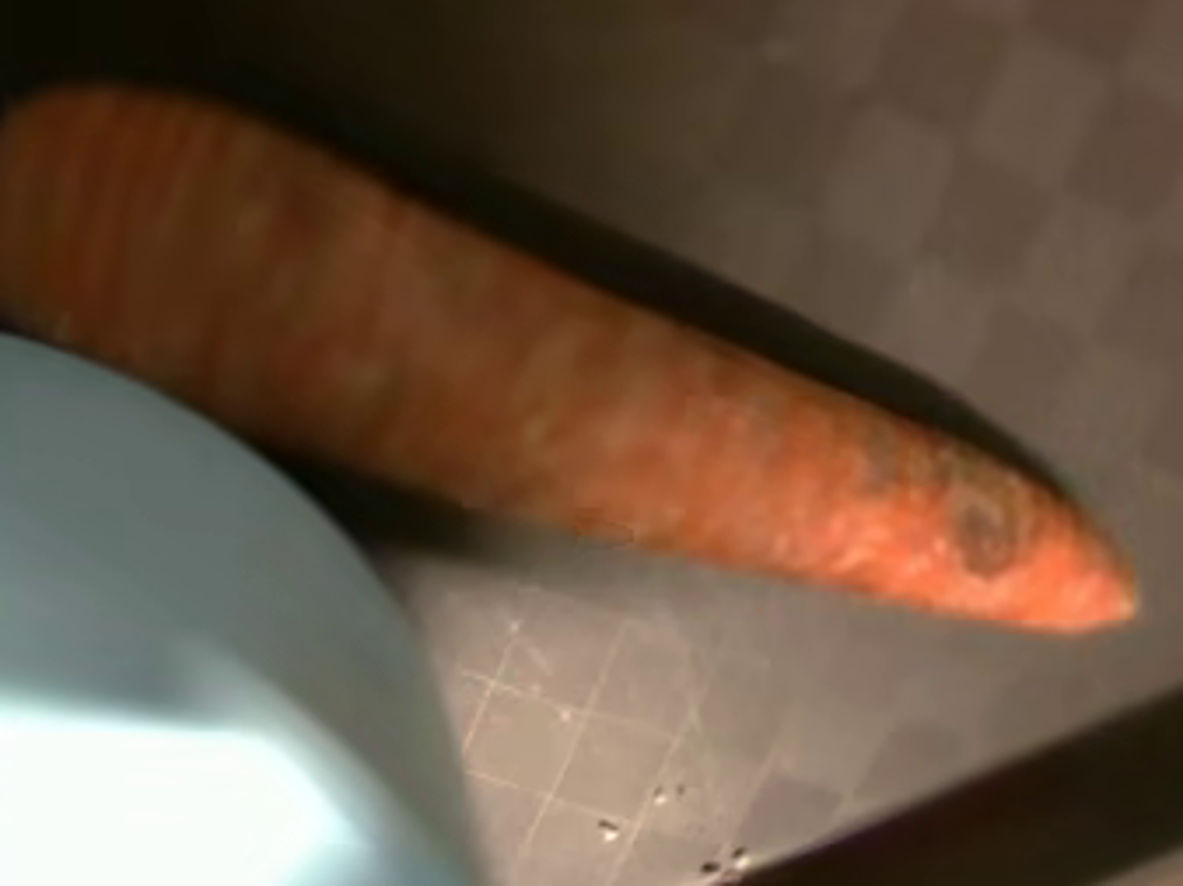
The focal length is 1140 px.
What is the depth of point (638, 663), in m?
0.139
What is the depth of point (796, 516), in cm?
12.2
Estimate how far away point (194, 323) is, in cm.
10.5
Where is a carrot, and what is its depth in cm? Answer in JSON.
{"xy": [187, 243], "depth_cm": 10.3}
